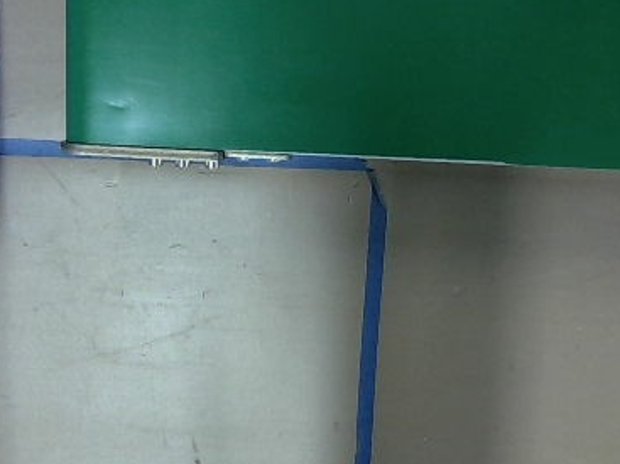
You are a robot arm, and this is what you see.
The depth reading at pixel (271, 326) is 472 mm.
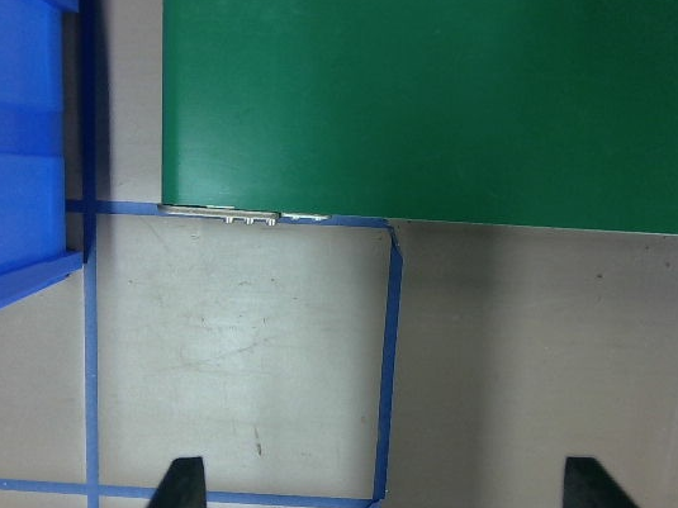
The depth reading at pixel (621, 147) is 376 mm.
